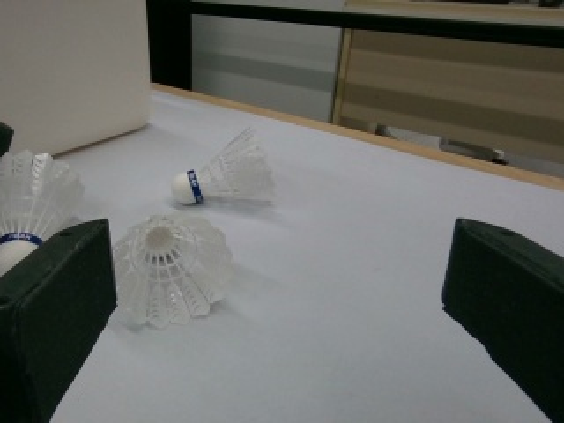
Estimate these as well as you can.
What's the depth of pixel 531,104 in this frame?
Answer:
1250 mm
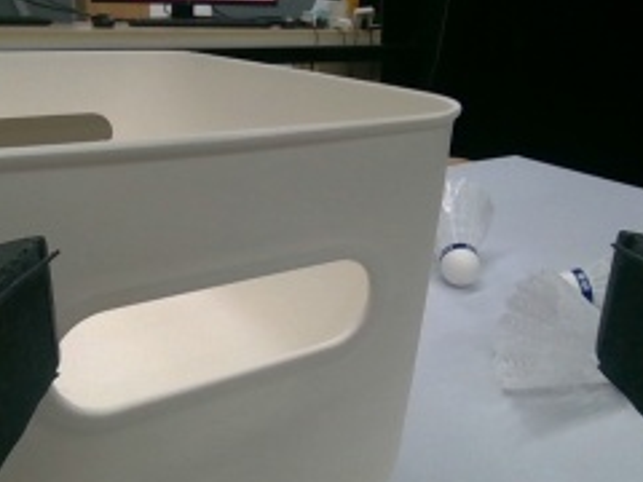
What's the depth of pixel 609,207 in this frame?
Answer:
602 mm
